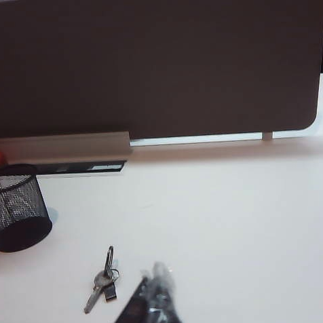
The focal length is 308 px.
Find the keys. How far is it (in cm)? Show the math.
Pixel: (102, 278)
Opposite edges: (94, 278), (115, 285)
Size in the image = sqrt((115 - 94)^2 + (285 - 278)^2) = 22 px
Physical size: about 2.7 cm
Distance from the camera = focal length * physical size / size in the image = 308 * 2.7 / 22 = 37.8 cm
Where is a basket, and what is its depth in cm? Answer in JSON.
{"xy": [11, 207], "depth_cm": 42.7}
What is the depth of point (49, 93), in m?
0.72
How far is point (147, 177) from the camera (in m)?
0.61
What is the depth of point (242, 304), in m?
0.33
